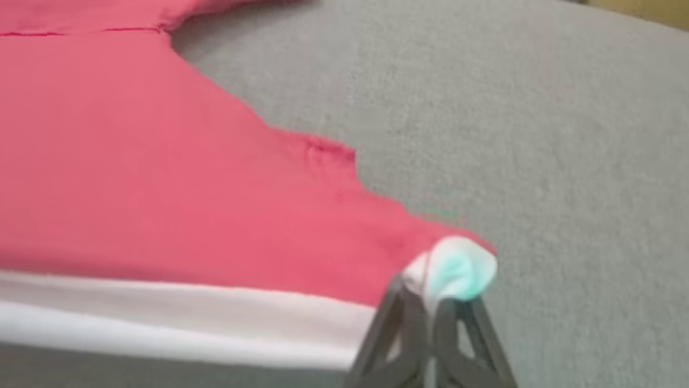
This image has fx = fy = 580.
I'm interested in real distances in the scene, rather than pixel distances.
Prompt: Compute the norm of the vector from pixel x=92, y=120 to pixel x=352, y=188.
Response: approx. 3.5 inches

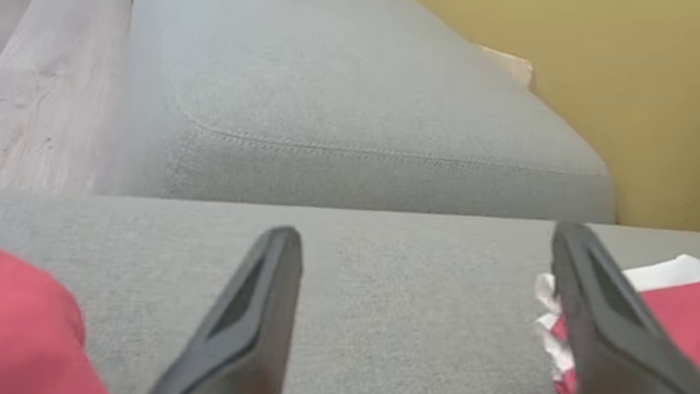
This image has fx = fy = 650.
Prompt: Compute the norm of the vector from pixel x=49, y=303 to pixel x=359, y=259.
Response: approx. 7.9 inches

